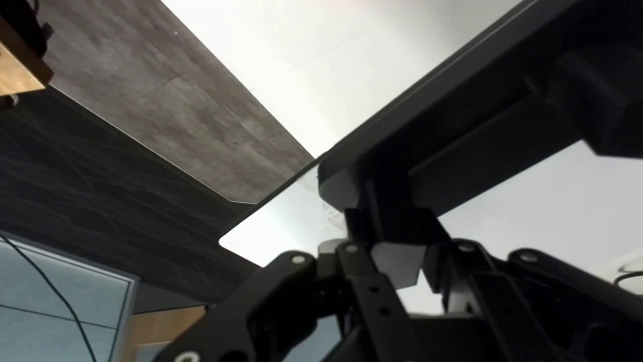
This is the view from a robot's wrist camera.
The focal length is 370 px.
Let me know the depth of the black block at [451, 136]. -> 15.8 centimeters
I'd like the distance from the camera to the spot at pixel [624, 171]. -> 49.9 centimeters
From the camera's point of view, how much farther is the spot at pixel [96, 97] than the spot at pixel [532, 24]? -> 132.4 centimeters
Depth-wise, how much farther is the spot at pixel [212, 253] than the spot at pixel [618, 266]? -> 188.9 centimeters
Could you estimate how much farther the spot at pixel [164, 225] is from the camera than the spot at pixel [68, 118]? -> 81.3 centimeters
